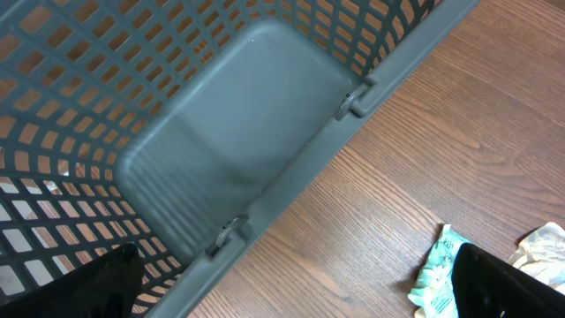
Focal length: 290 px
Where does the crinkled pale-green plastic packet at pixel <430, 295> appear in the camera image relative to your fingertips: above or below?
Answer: below
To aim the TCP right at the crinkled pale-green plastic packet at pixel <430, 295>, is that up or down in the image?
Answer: down
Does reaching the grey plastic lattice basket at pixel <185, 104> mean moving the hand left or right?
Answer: left
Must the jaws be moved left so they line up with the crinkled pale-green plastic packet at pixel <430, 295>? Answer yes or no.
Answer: no
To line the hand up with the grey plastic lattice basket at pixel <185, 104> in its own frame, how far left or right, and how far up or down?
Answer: 155 mm left / 48 mm down
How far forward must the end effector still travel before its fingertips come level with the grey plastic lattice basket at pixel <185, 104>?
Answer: about 370 mm
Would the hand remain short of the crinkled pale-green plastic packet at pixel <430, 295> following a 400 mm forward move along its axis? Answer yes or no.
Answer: no
